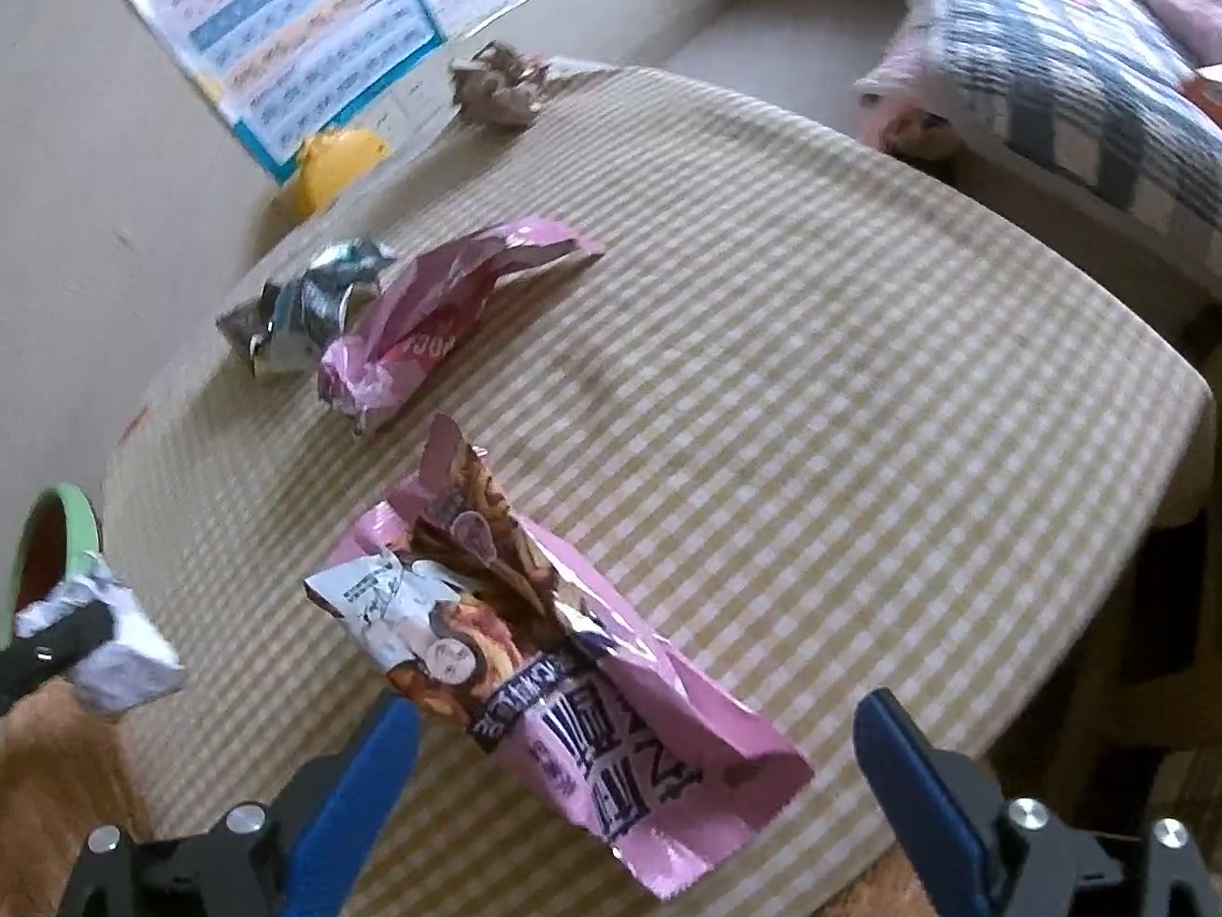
How wide is the pink snack bag at (478, 611) where the fingers would close on it? Use inches.
Around 2.1in
Measure the pink snack bag at (478, 611) to the pink wrapper at (426, 311), straight line. Use inches.
Around 5.9in
I'm trying to figure out if the pink wrapper at (426, 311) or the pink snack bag at (478, 611) is closer to the camera. Which?
The pink snack bag
